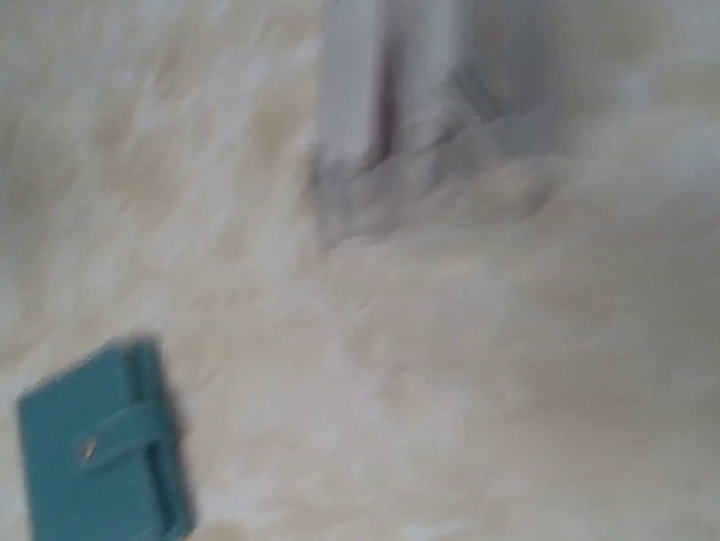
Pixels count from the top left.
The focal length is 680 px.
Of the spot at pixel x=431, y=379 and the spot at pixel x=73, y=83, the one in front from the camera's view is the spot at pixel x=431, y=379.
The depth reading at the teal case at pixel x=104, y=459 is 29.9 centimeters.
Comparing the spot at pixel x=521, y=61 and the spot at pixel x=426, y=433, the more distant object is the spot at pixel x=521, y=61.
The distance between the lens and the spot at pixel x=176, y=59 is 43.4 centimeters.
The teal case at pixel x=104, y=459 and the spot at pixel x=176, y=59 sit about 25.4 centimeters from each other.
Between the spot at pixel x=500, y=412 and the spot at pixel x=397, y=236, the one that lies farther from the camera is the spot at pixel x=397, y=236.
